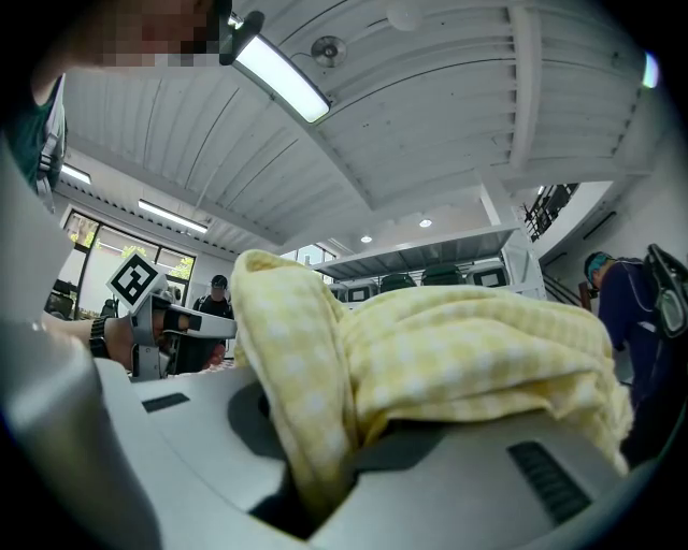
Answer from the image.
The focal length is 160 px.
From where the picture was taken, point 400,174 is about 167 centimetres away.
Between point 407,128 and point 487,275, the one closer to the camera is point 487,275.
Point 328,152 and point 424,257 are 132 centimetres apart.
Along the camera's viewing axis, point 424,257 is 138 centimetres out.
Measured from the camera, point 290,136 is 126 centimetres away.
